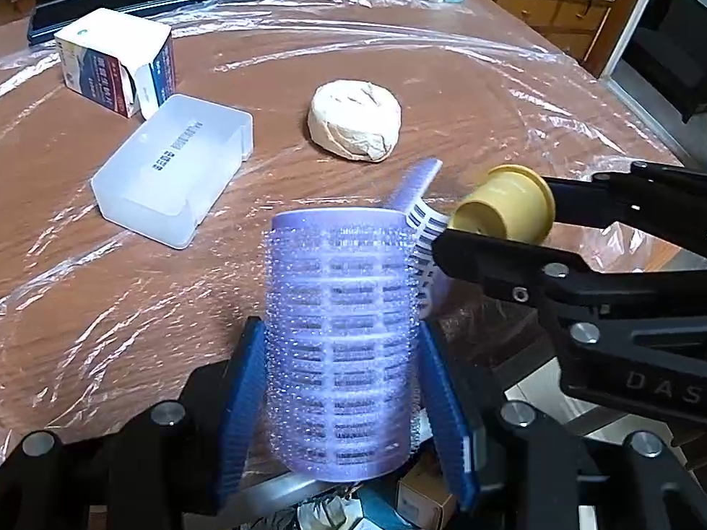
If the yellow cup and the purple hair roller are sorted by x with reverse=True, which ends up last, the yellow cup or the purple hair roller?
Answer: the purple hair roller
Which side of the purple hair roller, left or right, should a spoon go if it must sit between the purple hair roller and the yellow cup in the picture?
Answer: right
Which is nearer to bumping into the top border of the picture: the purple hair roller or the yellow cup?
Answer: the yellow cup
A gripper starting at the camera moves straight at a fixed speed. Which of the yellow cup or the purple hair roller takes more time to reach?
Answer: the yellow cup
